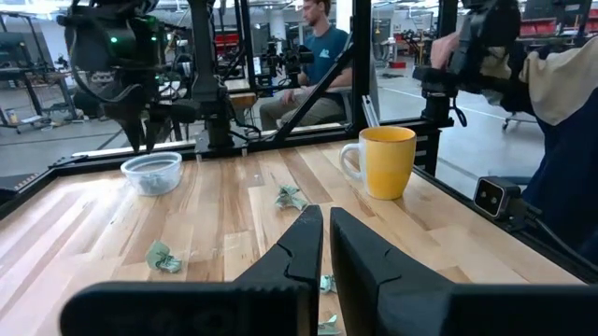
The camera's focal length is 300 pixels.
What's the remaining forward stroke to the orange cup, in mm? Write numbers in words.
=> three hundred thirty-seven millimetres
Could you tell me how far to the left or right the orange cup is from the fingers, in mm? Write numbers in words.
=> one hundred fifteen millimetres to the right
